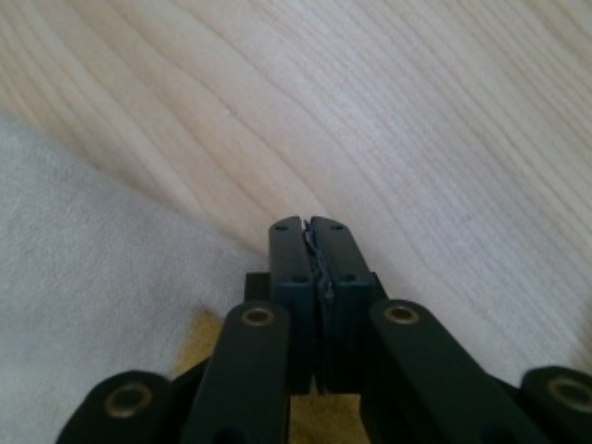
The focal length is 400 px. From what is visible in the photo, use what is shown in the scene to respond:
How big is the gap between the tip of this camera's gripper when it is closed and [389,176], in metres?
0.034

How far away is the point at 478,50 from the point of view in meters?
0.129

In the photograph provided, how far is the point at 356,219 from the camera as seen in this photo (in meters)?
0.120

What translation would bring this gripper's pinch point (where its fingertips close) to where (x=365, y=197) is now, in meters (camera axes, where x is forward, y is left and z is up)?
(0.008, -0.019, 0.014)

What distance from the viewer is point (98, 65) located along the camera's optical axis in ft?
0.421

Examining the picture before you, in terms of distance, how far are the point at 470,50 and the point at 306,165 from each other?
2.52 inches

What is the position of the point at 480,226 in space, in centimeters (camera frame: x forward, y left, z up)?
(12.0, -5.3, -0.1)

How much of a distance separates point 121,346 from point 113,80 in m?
0.087

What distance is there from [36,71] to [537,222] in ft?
0.539

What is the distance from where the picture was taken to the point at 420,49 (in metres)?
0.129

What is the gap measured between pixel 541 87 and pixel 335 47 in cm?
6.4

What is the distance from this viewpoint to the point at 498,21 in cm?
13.1

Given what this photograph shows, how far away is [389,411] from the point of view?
0.213 ft

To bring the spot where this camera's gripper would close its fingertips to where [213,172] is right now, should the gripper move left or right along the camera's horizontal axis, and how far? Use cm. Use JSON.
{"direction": "left", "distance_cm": 2.7}

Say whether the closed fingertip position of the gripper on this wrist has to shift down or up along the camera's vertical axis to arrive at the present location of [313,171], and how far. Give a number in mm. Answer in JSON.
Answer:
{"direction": "up", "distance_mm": 22}

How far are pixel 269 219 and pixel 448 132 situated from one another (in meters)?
0.060

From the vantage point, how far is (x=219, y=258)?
9.4cm

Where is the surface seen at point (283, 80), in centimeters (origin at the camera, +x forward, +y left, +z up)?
(12.7, 0.4, 4.5)

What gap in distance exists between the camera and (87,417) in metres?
0.050

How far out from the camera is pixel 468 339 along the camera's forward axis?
11.4 centimetres

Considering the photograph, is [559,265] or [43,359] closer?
[43,359]

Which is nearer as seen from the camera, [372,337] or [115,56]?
[372,337]

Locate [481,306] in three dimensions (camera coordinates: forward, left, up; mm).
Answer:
(116, -52, -24)

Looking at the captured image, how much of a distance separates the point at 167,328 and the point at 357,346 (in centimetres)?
4.3
